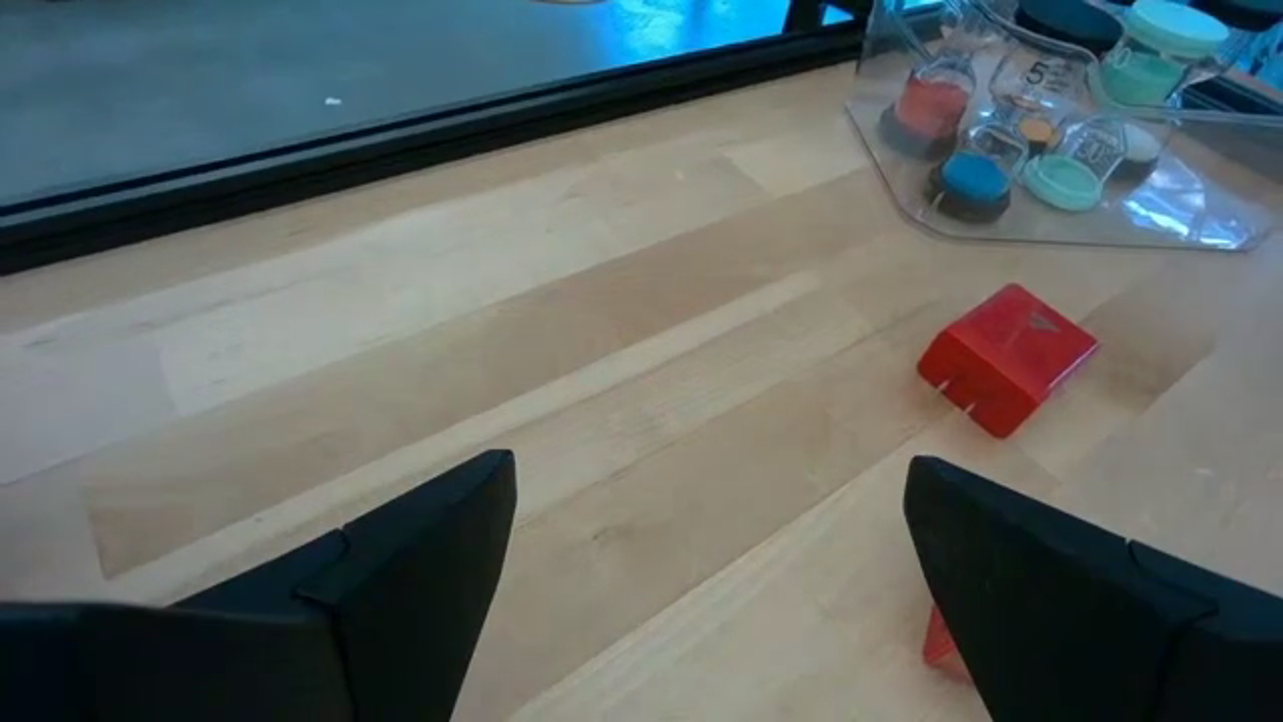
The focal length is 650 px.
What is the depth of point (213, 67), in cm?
181.4
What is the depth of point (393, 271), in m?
0.28
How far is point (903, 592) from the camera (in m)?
0.22
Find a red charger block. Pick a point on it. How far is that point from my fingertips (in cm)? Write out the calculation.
Where the fingertips would meet: at (707, 481), depth ≈ 11.0 cm
Red charger block: at (1005, 353), depth ≈ 25.7 cm
Ahead = object depth - fingertip depth = 25.7 - 11.0 = 14.7 cm
Right of the fingertips ≈ 13.2 cm
Down from the fingertips ≈ -2.5 cm
Total distance = √(ahead² + right² + down²) = √(14.7² + 13.2² + (-2.5)²) = 19.9 cm
